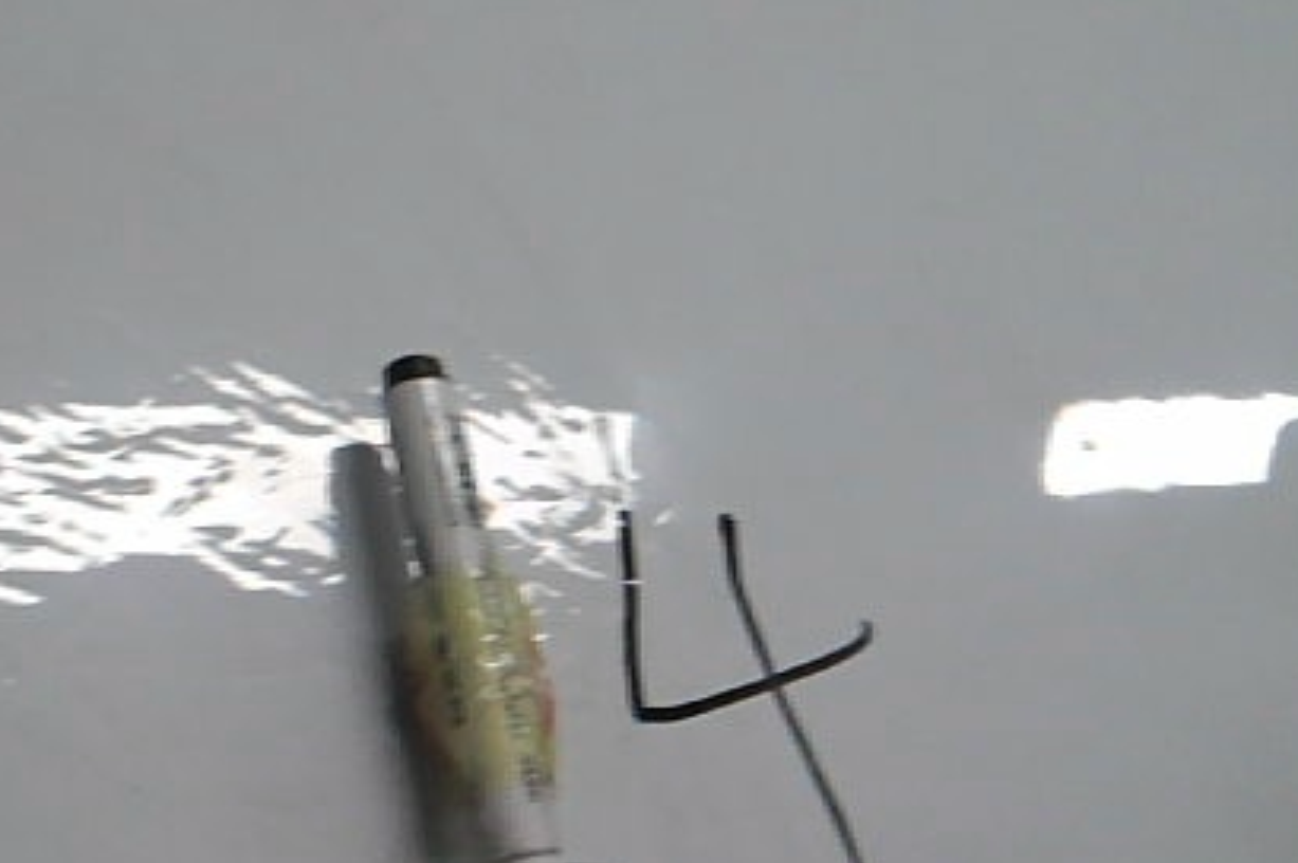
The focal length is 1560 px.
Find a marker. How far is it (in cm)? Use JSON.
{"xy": [483, 690], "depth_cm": 29.7}
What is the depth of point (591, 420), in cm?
35.1
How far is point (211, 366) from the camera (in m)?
0.323
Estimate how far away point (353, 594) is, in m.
0.314
